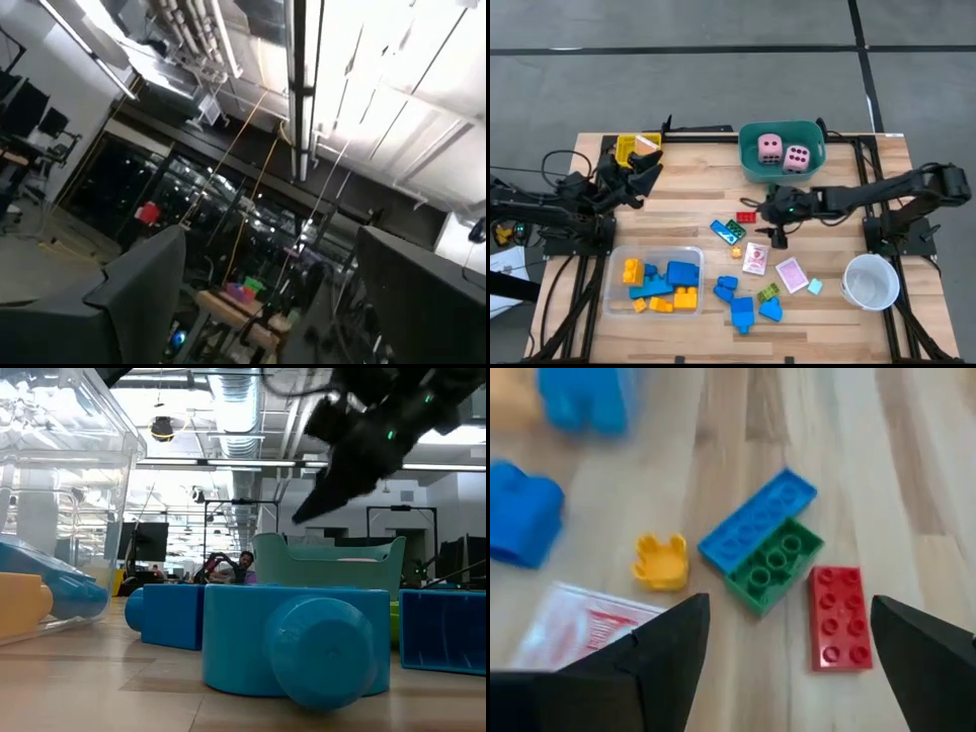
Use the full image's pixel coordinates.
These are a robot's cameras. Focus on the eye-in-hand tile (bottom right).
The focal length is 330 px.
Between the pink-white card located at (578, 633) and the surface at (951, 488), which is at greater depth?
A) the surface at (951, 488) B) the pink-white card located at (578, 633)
A) the surface at (951, 488)
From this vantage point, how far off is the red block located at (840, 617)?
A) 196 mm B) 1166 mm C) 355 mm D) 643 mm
A) 196 mm
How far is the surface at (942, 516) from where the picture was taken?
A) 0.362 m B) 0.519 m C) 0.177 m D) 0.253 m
D) 0.253 m
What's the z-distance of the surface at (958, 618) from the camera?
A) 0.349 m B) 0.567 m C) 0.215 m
C) 0.215 m
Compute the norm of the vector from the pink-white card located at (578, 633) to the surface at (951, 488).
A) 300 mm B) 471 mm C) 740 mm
A) 300 mm
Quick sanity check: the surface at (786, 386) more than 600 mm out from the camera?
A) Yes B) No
B) No
